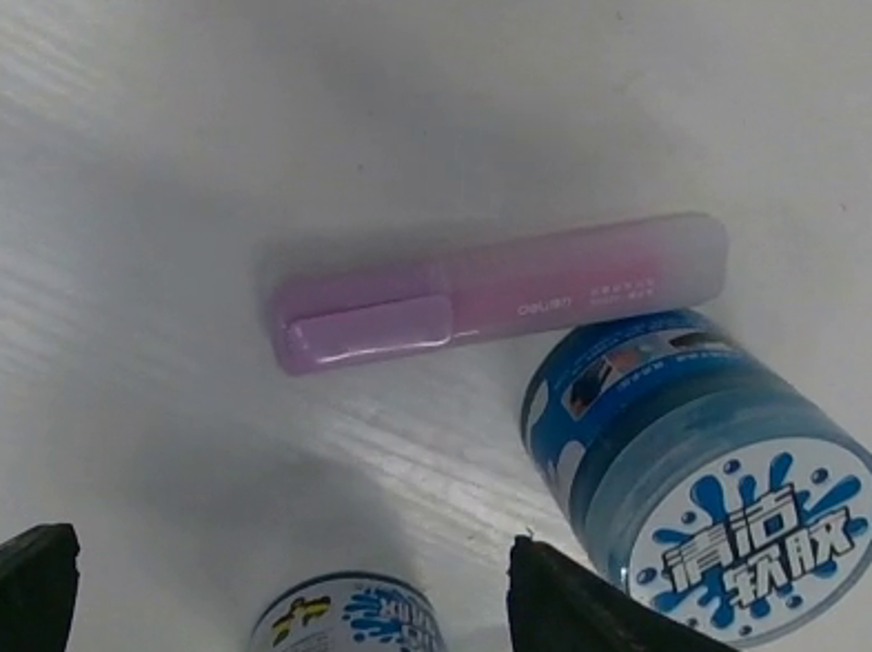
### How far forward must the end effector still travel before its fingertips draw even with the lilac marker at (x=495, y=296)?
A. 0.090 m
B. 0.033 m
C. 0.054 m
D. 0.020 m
A

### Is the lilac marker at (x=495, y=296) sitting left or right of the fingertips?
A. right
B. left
A

